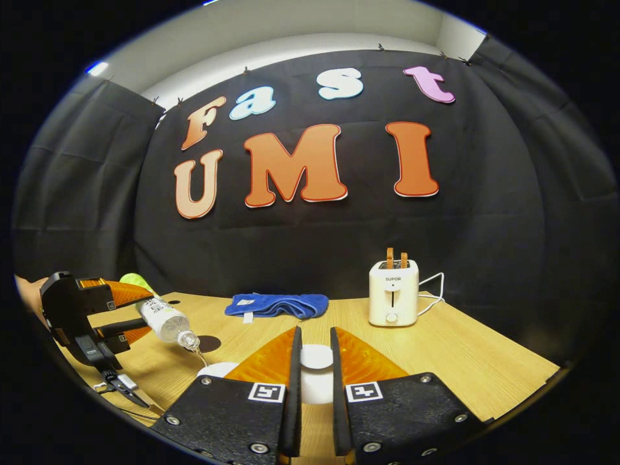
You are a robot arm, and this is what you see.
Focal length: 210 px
**Between the spot at (309,298) and the spot at (453,350), what's closest to the camera?**
The spot at (453,350)

**Does the spot at (318,334) or the spot at (339,92) sit farther from the camera?**
The spot at (339,92)

**Estimate depth: the spot at (155,278). Report lengths in centimetres. A rough figure will do.**
Roughly 83cm

**In terms of depth, which comes first from the camera: the spot at (345,272) or the spot at (165,197)?**
The spot at (345,272)

**Between the spot at (339,92) and the spot at (165,197), what's the distance, in centimetres? A rough figure will do.**
Roughly 96cm

